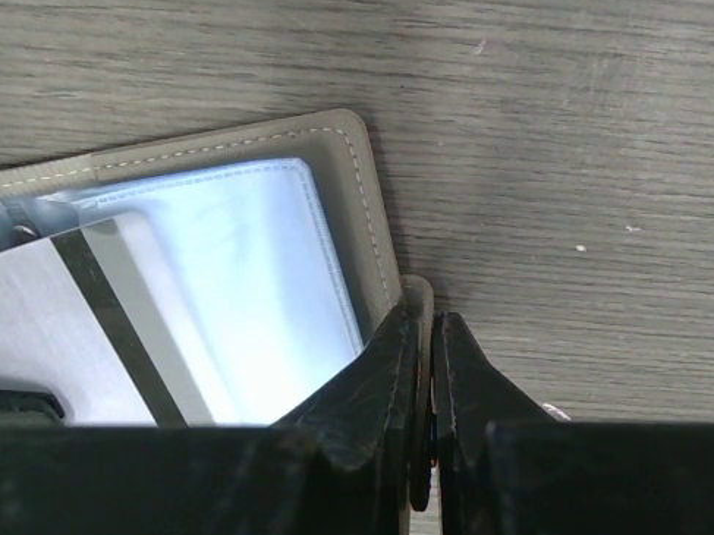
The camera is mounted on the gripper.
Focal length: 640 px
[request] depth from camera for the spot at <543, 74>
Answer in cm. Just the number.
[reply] 12
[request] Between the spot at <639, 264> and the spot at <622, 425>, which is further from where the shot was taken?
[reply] spot at <639, 264>
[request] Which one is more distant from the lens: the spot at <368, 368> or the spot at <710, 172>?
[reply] spot at <710, 172>
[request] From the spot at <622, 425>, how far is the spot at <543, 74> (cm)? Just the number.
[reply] 10
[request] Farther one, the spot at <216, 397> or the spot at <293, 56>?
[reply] spot at <216, 397>
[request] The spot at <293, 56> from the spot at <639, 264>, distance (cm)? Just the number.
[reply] 9
